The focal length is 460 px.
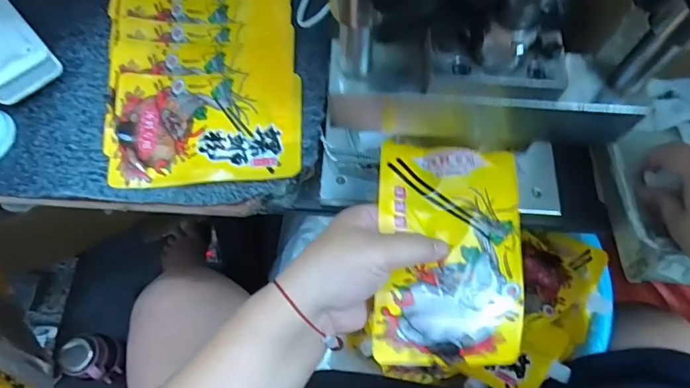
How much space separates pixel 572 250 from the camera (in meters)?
0.561

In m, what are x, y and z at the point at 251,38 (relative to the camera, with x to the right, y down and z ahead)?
(-0.097, -0.162, 0.481)

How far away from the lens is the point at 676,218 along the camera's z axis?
0.359 m

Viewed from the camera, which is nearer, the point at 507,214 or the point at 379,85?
the point at 379,85

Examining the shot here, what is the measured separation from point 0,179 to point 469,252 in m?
0.415

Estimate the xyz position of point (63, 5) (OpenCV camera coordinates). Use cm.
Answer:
(-30.0, -20.1, 49.2)

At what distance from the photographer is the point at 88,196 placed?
41.1 centimetres

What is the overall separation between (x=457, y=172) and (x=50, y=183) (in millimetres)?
358

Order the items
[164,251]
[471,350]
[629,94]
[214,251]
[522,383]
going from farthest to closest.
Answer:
[164,251] > [214,251] > [522,383] > [471,350] > [629,94]

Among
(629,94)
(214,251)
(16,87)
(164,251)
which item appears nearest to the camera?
(629,94)

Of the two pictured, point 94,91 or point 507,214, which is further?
point 94,91

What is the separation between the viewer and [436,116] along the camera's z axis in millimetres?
393

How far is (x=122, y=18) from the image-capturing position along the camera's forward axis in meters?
0.473

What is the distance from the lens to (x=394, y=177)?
0.372 metres

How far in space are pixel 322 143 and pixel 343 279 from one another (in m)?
0.162

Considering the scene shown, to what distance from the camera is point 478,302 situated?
34.8 centimetres

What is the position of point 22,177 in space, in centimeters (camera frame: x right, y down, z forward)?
(-29.2, -1.5, 41.8)

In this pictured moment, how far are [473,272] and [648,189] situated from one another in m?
0.189

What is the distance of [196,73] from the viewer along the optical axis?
460 millimetres

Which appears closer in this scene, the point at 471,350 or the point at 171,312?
the point at 471,350

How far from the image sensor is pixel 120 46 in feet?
1.514

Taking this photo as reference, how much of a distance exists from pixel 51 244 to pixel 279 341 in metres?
0.923

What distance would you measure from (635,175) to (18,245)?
1.088 m
